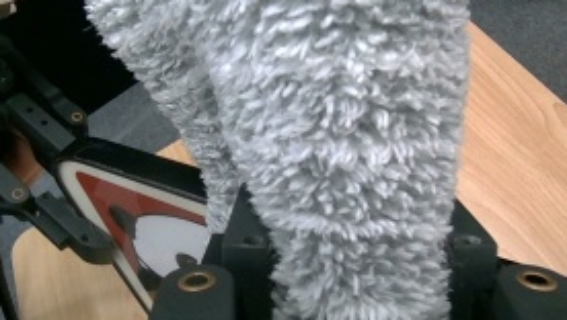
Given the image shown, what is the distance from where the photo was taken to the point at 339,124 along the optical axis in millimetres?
69

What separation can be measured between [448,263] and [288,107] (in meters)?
0.037

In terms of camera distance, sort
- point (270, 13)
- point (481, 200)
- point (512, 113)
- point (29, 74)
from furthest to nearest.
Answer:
point (512, 113) → point (481, 200) → point (29, 74) → point (270, 13)

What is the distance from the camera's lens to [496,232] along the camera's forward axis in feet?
1.256

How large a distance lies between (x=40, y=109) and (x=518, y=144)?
1.295ft

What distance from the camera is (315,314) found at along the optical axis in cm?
7.3

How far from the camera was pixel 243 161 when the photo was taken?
78mm

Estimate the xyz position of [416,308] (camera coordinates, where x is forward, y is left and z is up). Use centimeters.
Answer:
(7.1, -2.2, -2.4)

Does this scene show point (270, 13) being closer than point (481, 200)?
Yes

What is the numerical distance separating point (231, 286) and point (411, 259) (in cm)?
2.9

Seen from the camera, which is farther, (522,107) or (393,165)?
(522,107)

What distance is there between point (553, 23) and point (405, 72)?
143.7 cm

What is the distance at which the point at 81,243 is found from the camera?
0.198m

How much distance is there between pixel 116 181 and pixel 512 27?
1.378 m

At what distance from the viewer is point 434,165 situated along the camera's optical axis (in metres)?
0.070

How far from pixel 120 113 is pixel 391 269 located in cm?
142.5

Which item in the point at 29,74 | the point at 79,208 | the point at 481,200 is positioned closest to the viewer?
the point at 79,208

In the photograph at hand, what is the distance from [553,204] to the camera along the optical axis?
381 mm

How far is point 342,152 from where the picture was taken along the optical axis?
69 mm

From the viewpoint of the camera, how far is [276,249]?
75mm

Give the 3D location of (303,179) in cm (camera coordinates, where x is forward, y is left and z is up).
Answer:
(7.2, -0.3, -0.3)

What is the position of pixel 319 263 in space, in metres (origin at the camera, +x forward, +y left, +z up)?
(0.072, -0.006, -0.017)

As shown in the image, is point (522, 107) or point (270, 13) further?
point (522, 107)
